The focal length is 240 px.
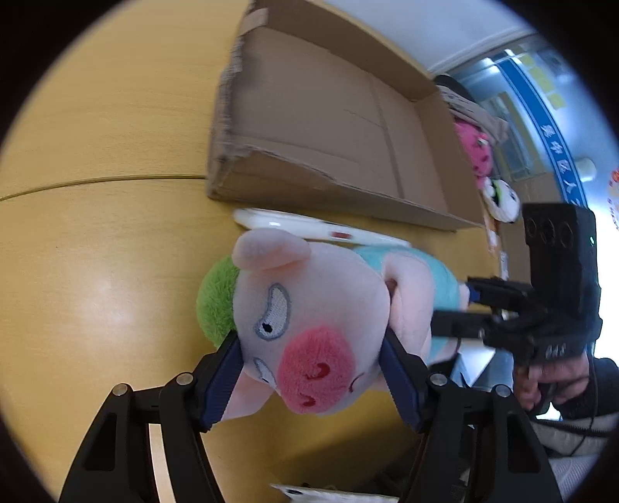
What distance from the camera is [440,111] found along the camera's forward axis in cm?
38.8

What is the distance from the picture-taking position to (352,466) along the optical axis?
0.759 feet

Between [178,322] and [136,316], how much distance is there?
3.6 cm

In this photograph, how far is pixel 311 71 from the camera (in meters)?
0.267

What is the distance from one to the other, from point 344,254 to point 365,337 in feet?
0.119

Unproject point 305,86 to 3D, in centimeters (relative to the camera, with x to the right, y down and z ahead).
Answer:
(-0.7, -24.8, 25.6)

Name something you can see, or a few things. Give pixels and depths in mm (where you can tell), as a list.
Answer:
- table (97,271)
- plush pig (310,317): 89 mm

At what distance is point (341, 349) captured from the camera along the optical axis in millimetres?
85

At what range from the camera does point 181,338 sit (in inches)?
6.36

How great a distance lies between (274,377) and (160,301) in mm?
120

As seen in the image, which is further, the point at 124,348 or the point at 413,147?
the point at 413,147

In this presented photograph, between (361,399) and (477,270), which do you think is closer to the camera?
(361,399)

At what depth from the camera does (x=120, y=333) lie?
0.134 m

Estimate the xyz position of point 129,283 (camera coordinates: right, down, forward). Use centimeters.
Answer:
(-13.9, 1.2, 14.4)

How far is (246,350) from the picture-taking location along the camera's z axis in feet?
0.326

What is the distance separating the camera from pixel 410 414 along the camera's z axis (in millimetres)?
63

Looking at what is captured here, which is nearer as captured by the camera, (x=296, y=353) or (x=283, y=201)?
(x=296, y=353)

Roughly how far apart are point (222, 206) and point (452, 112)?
778 millimetres
